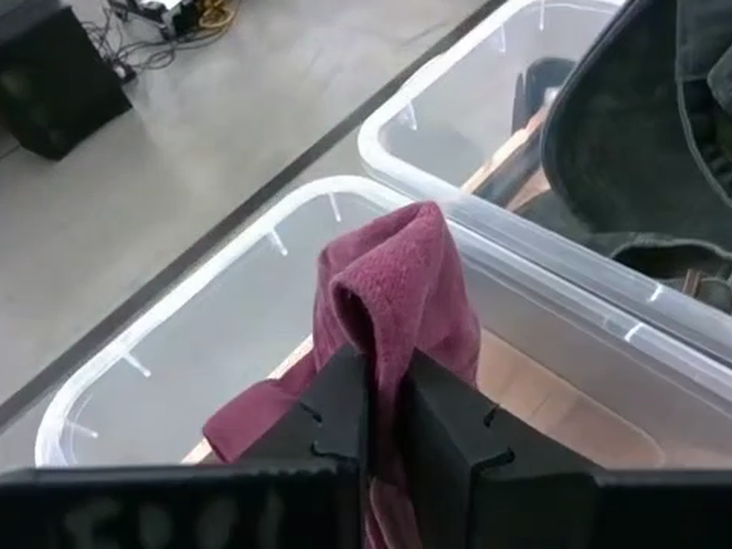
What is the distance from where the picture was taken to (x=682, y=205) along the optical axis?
25.4cm

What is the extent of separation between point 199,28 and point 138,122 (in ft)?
2.620

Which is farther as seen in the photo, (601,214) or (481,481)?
(601,214)

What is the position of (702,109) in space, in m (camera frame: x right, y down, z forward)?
(0.155, -0.077, 0.235)

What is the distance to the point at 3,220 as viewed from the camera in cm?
196.1

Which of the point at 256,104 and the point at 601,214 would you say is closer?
the point at 601,214

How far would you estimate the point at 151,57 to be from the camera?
8.396 feet

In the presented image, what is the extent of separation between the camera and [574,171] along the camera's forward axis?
295mm

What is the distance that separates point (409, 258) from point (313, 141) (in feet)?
6.143

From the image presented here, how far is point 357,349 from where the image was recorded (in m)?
0.097

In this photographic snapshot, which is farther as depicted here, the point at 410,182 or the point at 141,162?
the point at 141,162

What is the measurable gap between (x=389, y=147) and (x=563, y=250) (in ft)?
0.383

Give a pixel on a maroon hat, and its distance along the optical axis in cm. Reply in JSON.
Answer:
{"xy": [386, 305], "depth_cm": 8.9}

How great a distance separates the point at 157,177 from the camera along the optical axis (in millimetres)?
1939

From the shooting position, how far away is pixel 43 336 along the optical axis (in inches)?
61.04

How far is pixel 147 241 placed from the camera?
5.667 feet

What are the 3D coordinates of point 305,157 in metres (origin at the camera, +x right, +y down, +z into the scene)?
(-0.228, -0.435, 1.842)

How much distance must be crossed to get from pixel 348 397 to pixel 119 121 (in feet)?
8.399
